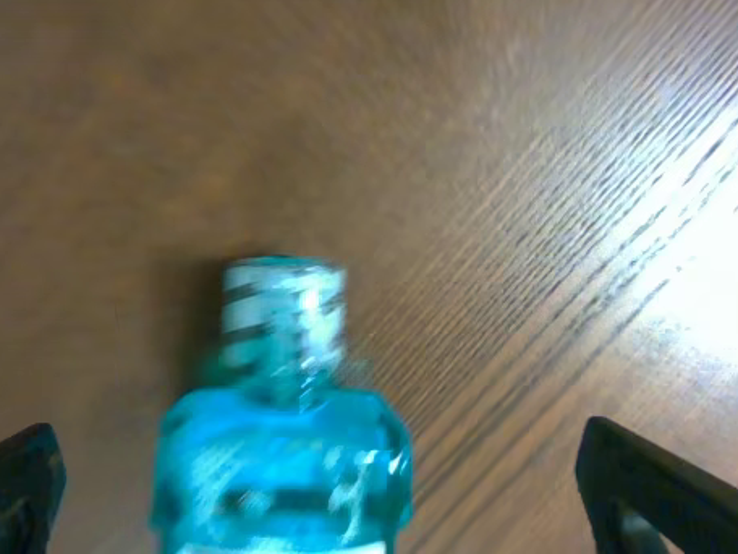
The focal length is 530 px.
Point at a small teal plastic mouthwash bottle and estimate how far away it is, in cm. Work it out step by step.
Pixel: (284, 451)
Opposite edges: (175, 404), (387, 404)
Apparent size = 387 - 175 = 212 px
Real size ≈ 6.0 cm
Depth = focal length * real size / apparent size = 530 * 6.0 / 212 = 15.0 cm
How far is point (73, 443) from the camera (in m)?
0.17
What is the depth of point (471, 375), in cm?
17.8
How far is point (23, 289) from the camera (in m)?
0.17
